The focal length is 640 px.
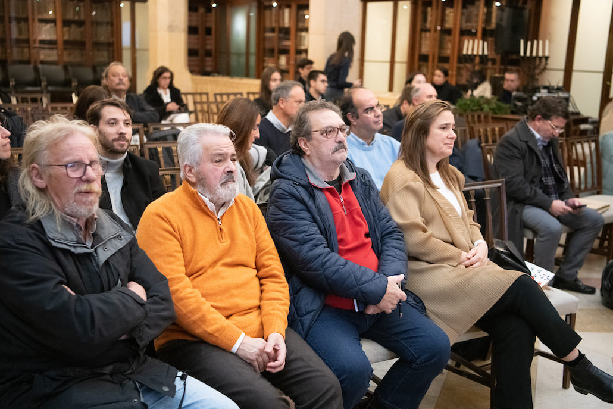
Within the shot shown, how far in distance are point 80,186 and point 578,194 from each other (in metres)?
4.37

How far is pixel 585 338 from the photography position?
147 inches

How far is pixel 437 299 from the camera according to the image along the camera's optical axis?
2696 mm

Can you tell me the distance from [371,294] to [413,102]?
10.7ft

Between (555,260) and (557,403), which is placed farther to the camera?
(555,260)

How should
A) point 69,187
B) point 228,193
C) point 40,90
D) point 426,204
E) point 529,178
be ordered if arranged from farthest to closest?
point 40,90, point 529,178, point 426,204, point 228,193, point 69,187

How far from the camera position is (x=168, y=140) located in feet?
15.0

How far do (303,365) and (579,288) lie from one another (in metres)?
3.02

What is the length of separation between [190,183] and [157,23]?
1026 cm

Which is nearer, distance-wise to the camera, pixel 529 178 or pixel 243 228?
pixel 243 228

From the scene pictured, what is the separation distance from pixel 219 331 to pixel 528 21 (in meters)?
9.17

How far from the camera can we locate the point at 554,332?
8.60 feet

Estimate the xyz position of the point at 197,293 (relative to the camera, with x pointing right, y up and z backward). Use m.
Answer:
(-0.36, -0.29, -2.12)

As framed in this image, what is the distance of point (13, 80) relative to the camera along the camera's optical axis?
12.8 metres

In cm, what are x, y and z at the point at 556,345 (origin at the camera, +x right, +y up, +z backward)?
(103, -58, -263)

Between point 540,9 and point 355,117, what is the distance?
24.3 ft

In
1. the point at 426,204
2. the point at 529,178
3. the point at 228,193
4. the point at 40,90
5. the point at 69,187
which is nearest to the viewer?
the point at 69,187

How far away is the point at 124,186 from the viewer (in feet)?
9.58

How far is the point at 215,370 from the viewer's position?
6.68 feet

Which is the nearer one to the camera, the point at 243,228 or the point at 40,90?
the point at 243,228

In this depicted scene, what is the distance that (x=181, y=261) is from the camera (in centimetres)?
216

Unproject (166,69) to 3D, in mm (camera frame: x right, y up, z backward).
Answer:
(-1667, 1599, -7702)

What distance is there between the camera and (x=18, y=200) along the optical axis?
2.47 metres
